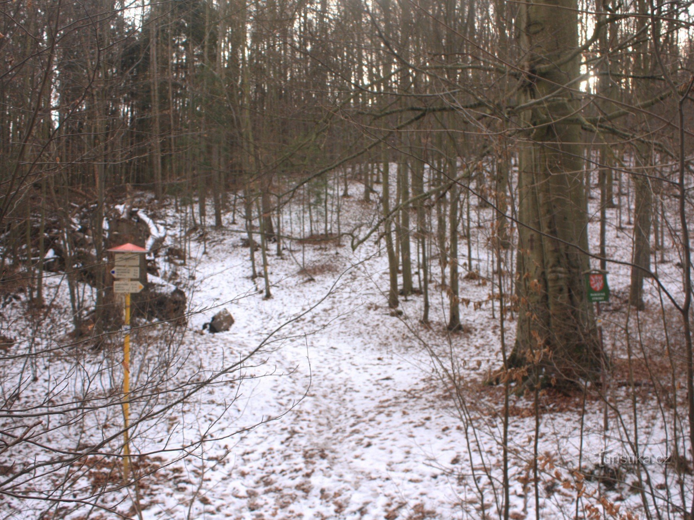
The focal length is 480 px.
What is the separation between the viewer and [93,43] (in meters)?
2.61

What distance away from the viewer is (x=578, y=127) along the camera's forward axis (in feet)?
20.3

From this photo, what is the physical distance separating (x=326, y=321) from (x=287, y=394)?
6215 mm

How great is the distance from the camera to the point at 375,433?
6016 mm

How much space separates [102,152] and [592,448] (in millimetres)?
4678

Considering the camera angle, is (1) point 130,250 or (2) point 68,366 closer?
(1) point 130,250

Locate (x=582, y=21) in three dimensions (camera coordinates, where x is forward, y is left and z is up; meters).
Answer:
(6.00, -2.96, 3.00)

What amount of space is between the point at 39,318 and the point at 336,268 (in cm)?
1149

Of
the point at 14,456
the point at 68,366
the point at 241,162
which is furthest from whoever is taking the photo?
the point at 241,162

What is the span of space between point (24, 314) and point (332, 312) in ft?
27.1

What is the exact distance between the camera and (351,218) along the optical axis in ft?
79.6

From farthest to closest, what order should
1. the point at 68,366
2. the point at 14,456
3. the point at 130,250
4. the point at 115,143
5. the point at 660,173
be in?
the point at 68,366 > the point at 14,456 > the point at 130,250 > the point at 115,143 > the point at 660,173

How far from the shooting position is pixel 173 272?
11.9 m

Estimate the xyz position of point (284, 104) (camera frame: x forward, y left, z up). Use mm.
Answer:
(6824, 894, 2206)

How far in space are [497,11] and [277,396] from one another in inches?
243

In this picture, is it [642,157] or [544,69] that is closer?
[642,157]

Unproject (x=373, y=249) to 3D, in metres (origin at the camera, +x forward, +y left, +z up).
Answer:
(17.18, -0.96, 0.39)

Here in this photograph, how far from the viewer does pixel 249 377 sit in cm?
216

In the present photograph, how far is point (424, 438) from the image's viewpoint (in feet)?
18.3

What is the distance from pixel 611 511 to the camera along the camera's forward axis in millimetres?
2305

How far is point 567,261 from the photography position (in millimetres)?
5808

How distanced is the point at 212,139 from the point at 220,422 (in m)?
11.3

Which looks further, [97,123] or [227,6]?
[227,6]
